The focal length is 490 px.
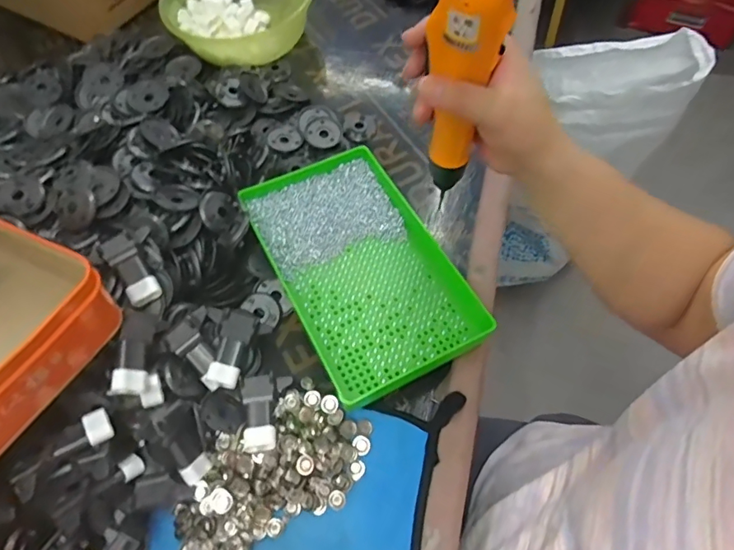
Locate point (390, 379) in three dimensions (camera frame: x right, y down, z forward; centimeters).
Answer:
(2.0, 9.0, 41.6)

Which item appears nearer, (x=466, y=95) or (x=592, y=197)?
(x=466, y=95)

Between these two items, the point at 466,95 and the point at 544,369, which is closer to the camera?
the point at 466,95

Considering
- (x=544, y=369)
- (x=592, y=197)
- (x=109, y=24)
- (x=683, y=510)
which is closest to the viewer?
(x=683, y=510)

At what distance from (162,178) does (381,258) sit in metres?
0.224

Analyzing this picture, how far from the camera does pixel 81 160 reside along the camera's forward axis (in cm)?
47.0

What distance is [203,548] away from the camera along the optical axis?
0.379 meters

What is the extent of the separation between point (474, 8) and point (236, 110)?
0.395 metres

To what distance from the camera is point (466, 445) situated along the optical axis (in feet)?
1.318

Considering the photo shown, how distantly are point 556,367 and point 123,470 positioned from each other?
2.808ft

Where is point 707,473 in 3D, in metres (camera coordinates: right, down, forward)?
(0.170, 0.099, 0.244)

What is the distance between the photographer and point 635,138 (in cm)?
76.7

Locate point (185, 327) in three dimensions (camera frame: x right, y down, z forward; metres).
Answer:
(-0.153, 0.044, 0.412)

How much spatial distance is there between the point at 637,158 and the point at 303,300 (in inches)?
27.34

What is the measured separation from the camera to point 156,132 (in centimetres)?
50.1

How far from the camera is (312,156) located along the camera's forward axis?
0.554 meters

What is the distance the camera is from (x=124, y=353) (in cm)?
37.4

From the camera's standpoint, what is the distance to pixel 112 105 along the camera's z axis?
52.9 cm

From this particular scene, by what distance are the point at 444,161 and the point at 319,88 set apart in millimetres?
308

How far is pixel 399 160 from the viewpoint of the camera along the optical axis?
1.843ft

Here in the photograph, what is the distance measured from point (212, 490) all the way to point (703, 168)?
5.666ft

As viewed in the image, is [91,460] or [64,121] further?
[64,121]

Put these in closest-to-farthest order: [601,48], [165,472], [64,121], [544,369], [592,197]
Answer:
[592,197]
[165,472]
[64,121]
[601,48]
[544,369]
